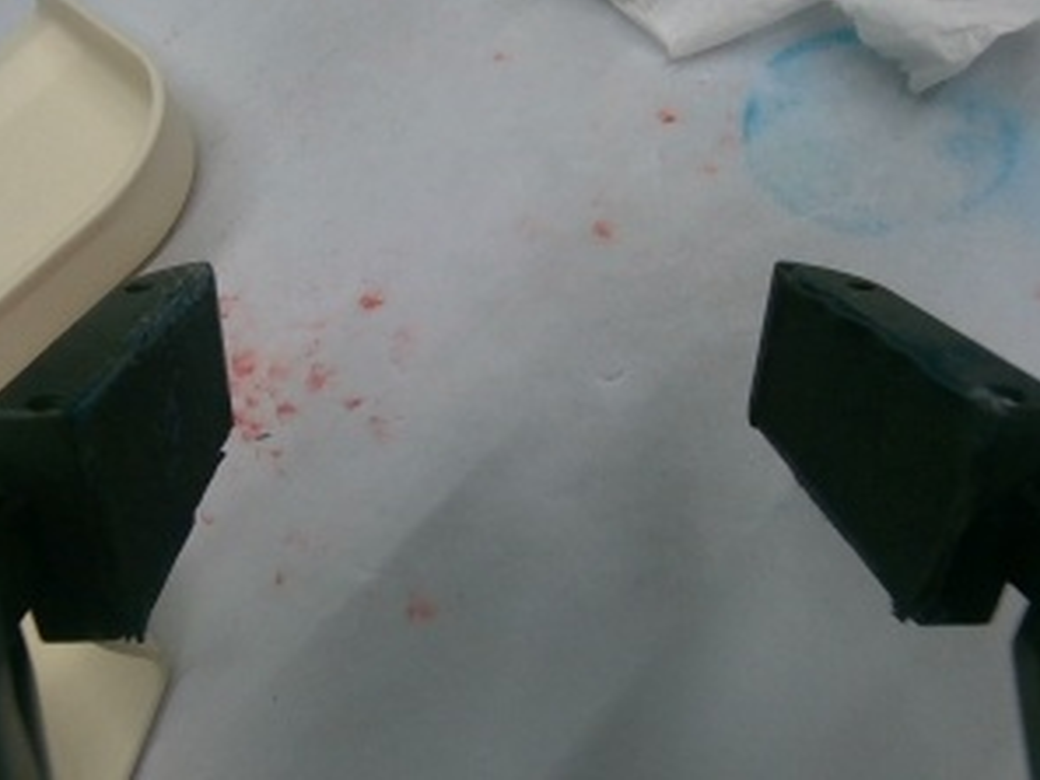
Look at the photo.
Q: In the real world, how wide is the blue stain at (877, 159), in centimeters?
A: 4.6 centimeters
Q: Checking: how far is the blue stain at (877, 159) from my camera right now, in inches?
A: 5.4 inches
